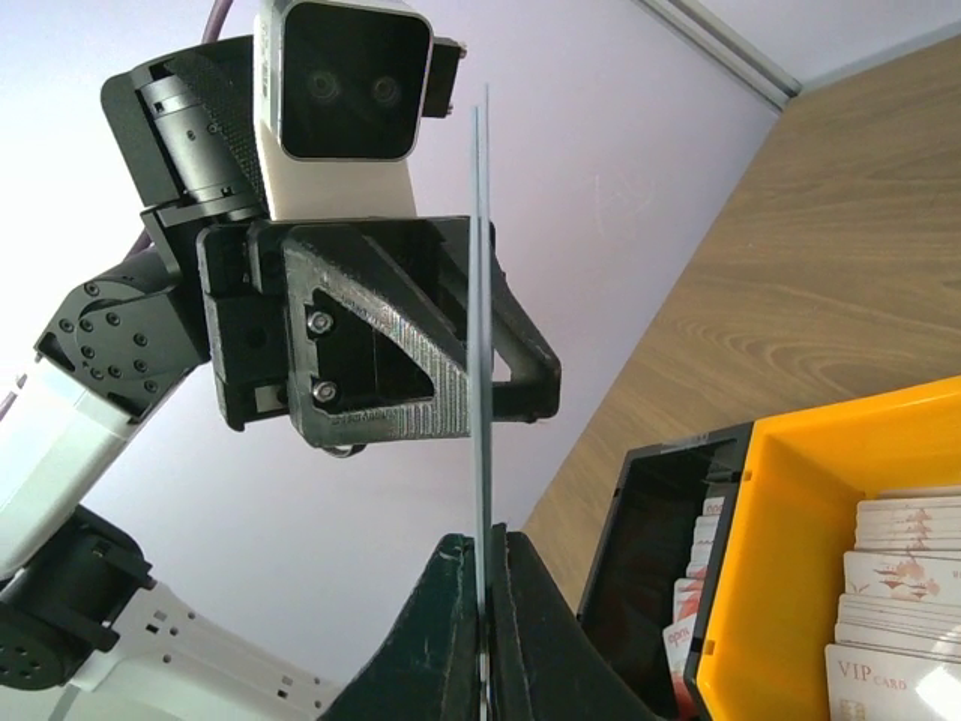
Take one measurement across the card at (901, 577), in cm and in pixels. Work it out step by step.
True size ~ 2.0 cm
Edge pixels: (900, 599), (904, 555)
Size in pixels = sqrt((904 - 900)**2 + (599 - 555)**2) = 44 px
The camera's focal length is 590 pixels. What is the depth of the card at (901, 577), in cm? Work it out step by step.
Distance = focal length * true size / size in pixels = 590 * 2.0 / 44 = 26.8 cm
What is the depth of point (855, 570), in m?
0.29
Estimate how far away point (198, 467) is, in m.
0.70
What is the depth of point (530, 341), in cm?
14.3
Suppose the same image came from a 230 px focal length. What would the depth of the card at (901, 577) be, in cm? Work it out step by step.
Distance = focal length * true size / size in pixels = 230 * 2.0 / 44 = 10.5 cm
